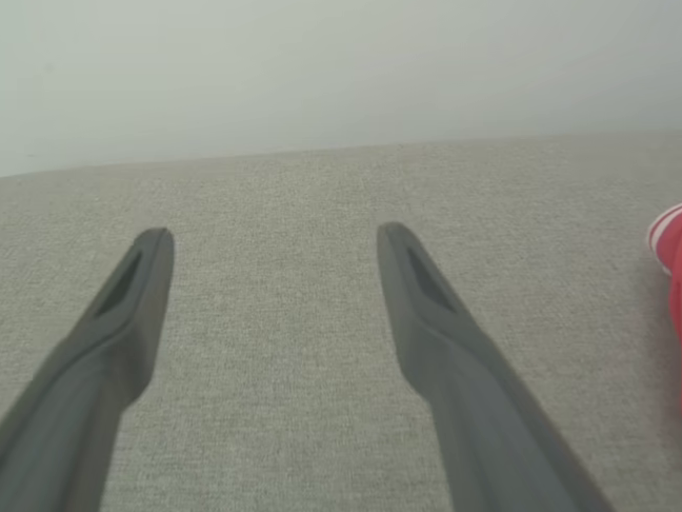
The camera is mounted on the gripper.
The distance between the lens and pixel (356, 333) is 25.6cm.
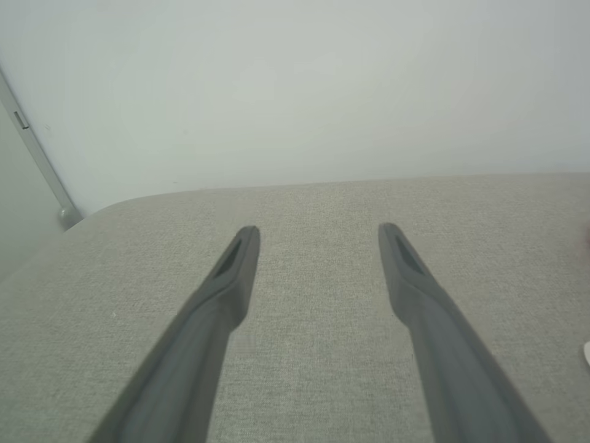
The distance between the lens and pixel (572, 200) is 32.0cm.
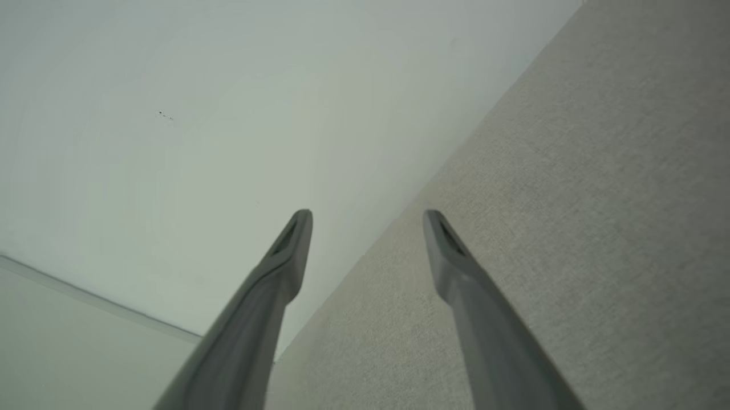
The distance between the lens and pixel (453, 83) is 56.4cm.
